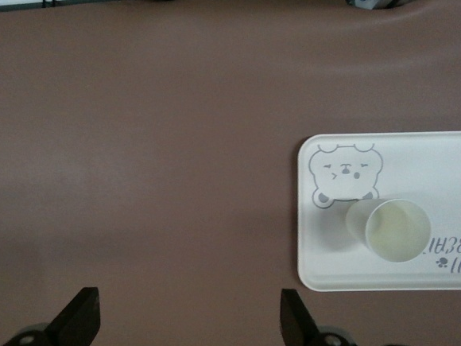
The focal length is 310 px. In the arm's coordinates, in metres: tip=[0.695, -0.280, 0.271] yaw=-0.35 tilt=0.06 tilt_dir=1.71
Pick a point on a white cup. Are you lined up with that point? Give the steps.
White cup: pixel (393, 227)
Spot straight below the gripper: (207, 224)
Error right in the image ≈ 0.256 m
Error up in the image ≈ -0.005 m
Image right, in the arm's axes = (cos(yaw), sin(yaw)) = (cos(-0.35), sin(-0.35)) = (0.939, -0.343)
Image up, in the arm's axes = (-sin(yaw), cos(yaw)) = (0.343, 0.939)
Move = error right × image right + error up × image up = 0.256 × (0.939, -0.343) + (-0.005) × (0.343, 0.939) = (0.239, -0.093) m
New position = tip + move = (0.695, -0.280) + (0.239, -0.093) = (0.934, -0.373) m
Distance to move = √(0.239² + (-0.093)²) = 0.256 m
Lined up (within 0.02 m)? 0.256 ≥ 0.02, so no
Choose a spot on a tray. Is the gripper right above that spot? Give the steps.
Tray: pixel (345, 169)
Spot straight below the gripper: (207, 224)
Error right in the image ≈ 0.195 m
Error up in the image ≈ 0.076 m
Image right, in the arm's axes = (cos(yaw), sin(yaw)) = (cos(-0.35), sin(-0.35)) = (0.939, -0.343)
Image up, in the arm's axes = (-sin(yaw), cos(yaw)) = (0.343, 0.939)
Move = error right × image right + error up × image up = 0.195 × (0.939, -0.343) + 0.076 × (0.343, 0.939) = (0.209, 0.004) m
New position = tip + move = (0.695, -0.280) + (0.209, 0.004) = (0.904, -0.276) m
Distance to move = √(0.209² + 0.004²) = 0.209 m
Lined up (within 0.02 m)? 0.209 ≥ 0.02, so no
